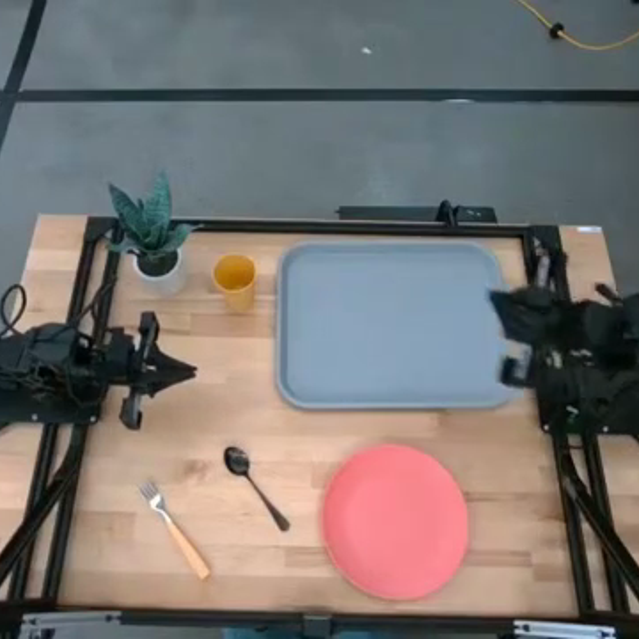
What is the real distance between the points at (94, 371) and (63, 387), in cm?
11.0
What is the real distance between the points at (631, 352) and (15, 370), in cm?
87.6
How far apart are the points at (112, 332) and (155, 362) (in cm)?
9.1
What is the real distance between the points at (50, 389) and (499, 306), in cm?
69.5
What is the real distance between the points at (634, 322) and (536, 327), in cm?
11.9
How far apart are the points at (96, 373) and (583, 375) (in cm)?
76.5
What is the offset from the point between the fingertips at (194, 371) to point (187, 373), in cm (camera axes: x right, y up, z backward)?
-0.9, -0.2, 0.9
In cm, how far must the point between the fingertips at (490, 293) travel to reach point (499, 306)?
2.0
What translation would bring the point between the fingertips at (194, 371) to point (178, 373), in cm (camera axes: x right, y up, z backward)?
-2.2, -0.2, 1.2
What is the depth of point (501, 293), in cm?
69.8
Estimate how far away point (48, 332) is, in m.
0.797
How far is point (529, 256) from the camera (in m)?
0.769
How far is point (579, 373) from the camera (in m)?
0.922
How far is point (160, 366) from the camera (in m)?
0.890
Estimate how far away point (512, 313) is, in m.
0.701
